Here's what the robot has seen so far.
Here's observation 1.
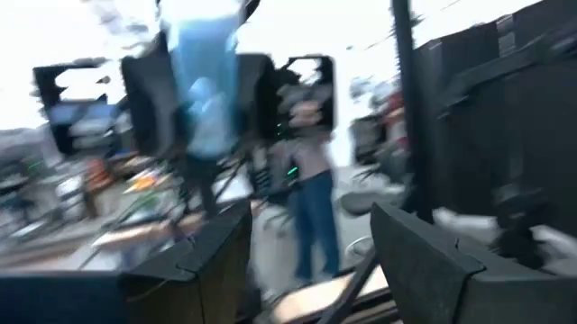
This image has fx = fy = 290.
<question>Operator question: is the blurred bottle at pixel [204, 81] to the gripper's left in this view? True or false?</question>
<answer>True</answer>
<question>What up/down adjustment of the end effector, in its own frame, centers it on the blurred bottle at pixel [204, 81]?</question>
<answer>Around 1.6 inches up, I think.</answer>
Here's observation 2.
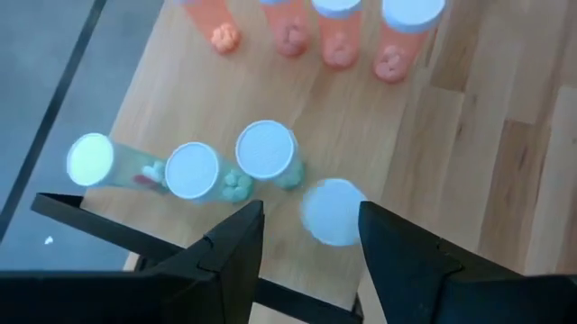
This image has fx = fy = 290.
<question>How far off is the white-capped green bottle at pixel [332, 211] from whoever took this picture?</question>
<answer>4.7 inches from the camera.</answer>
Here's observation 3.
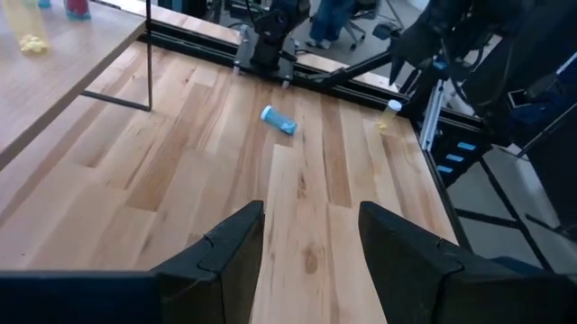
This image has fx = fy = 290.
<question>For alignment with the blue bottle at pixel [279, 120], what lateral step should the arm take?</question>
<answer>From here, 1.3 inches to the left.</answer>
